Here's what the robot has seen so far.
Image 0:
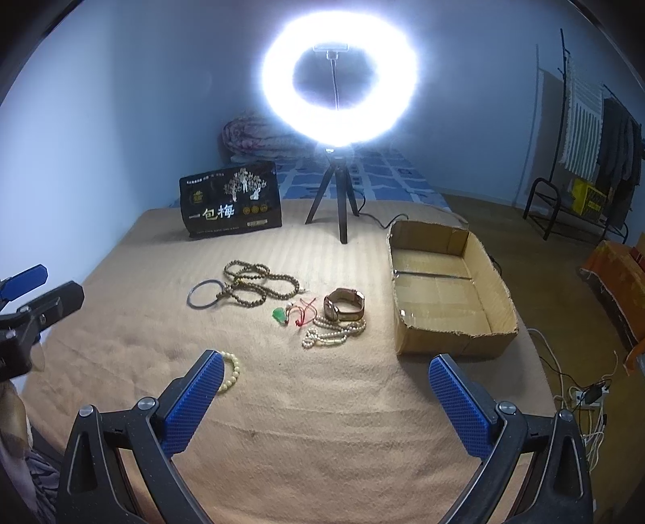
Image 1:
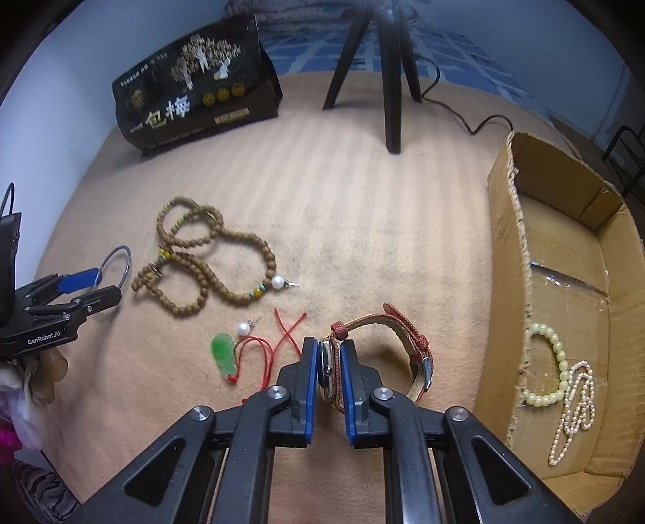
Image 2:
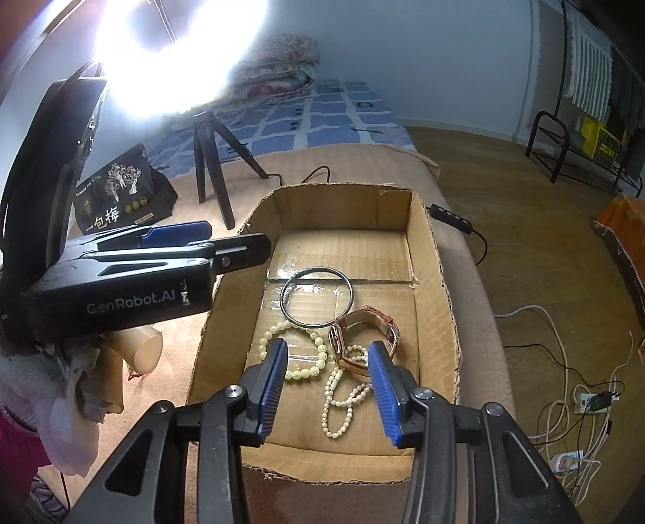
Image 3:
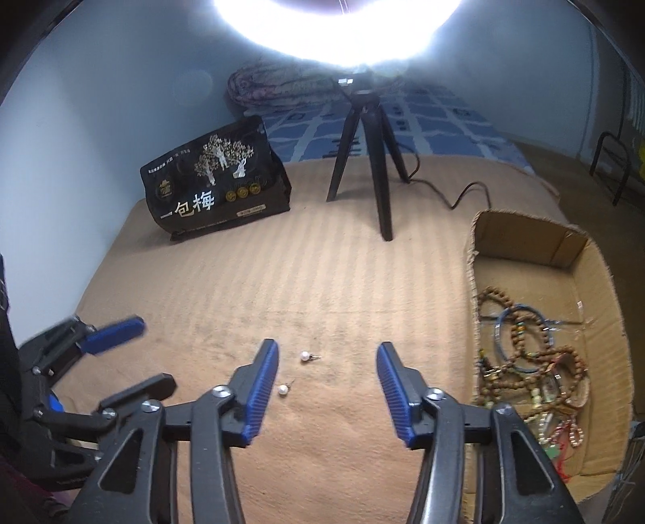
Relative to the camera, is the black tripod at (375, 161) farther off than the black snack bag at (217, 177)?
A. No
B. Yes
A
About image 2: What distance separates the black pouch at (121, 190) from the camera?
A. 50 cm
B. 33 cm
B
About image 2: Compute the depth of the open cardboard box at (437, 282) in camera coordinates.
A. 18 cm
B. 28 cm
A
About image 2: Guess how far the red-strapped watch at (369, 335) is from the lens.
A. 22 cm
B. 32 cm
A
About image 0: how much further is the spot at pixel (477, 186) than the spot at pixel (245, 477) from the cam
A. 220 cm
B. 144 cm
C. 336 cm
B
